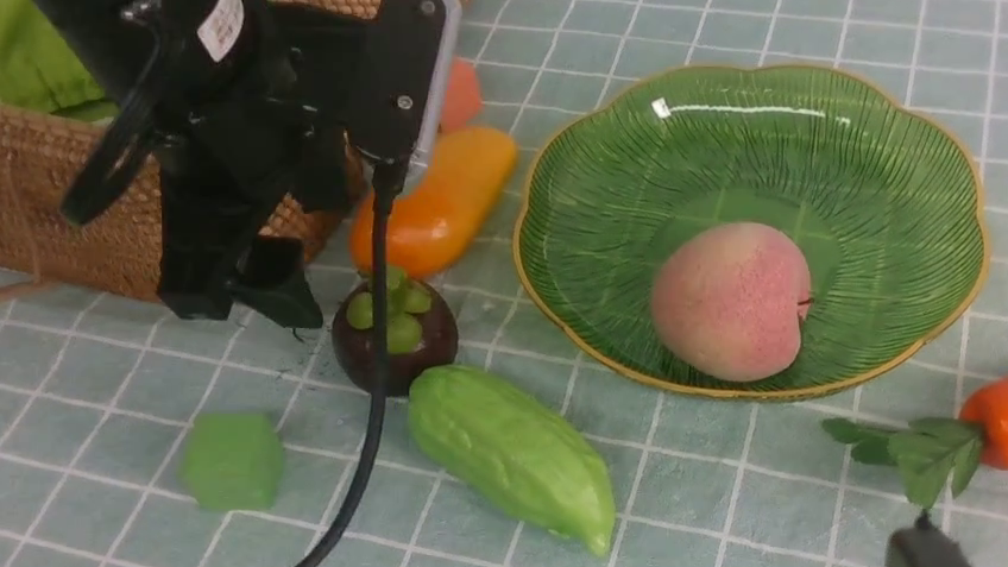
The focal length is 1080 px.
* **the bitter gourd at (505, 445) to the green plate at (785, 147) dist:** 271 mm
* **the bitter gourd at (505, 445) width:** 50 mm
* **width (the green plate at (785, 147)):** 248 mm
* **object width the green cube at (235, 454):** 48 mm
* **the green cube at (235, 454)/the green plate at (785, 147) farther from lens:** The green plate
